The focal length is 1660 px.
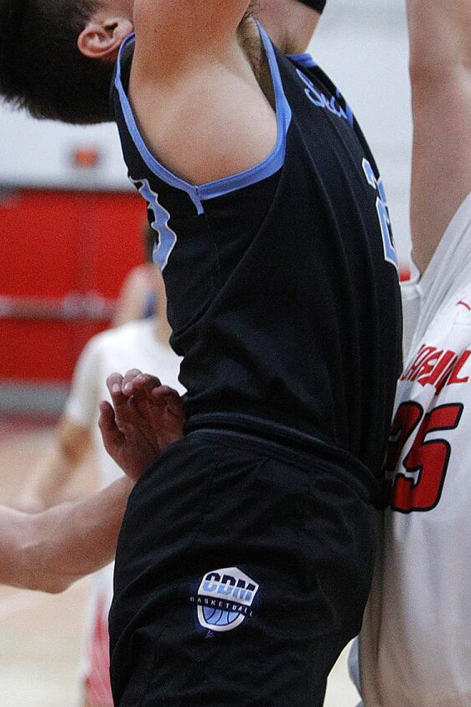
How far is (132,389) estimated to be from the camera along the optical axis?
2.82m

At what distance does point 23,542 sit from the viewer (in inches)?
130

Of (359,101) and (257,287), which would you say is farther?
(359,101)

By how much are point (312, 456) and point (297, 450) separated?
0.03m

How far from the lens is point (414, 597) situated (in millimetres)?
2660

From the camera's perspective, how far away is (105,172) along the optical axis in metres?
18.5

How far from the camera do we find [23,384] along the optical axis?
62.7 feet

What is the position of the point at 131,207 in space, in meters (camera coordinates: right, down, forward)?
(-1.17, -1.64, 18.48)

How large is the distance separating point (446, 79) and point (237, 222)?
801 millimetres

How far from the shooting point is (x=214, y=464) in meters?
2.47

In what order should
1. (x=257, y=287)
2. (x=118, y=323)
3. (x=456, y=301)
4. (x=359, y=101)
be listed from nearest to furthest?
(x=257, y=287) → (x=456, y=301) → (x=118, y=323) → (x=359, y=101)

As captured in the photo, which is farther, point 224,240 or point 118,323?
point 118,323

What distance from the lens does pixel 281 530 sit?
2438 millimetres

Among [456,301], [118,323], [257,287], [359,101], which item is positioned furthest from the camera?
[359,101]

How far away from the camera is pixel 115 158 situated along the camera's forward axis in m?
18.6

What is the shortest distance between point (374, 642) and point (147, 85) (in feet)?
3.27

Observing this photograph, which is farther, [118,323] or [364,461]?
[118,323]

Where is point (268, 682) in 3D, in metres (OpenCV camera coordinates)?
(0.05, 0.48, 2.41)

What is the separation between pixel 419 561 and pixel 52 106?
45.4 inches

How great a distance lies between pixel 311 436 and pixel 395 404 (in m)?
0.36

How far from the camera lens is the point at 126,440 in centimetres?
290

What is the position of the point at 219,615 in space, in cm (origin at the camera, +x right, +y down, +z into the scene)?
(-2, 38, 242)

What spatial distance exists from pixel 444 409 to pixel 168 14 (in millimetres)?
785
